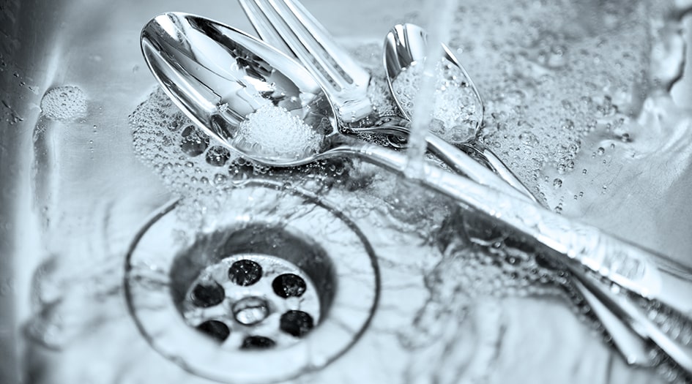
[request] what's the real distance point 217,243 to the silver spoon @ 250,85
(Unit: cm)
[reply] 5.2 cm
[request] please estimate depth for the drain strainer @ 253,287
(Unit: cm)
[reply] 30.5 cm
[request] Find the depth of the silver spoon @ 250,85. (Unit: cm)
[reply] 32.7 cm
